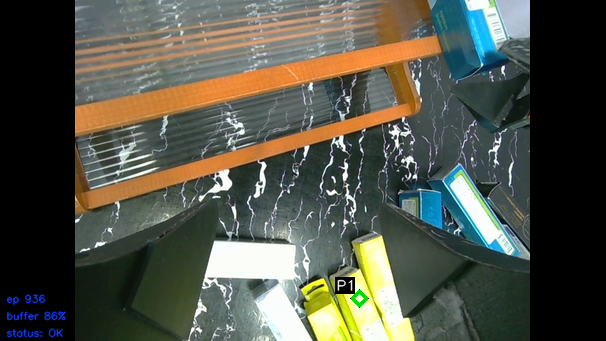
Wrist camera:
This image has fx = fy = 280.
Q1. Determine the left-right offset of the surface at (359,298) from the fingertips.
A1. right 79 millimetres

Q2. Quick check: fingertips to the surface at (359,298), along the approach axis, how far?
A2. 33 millimetres

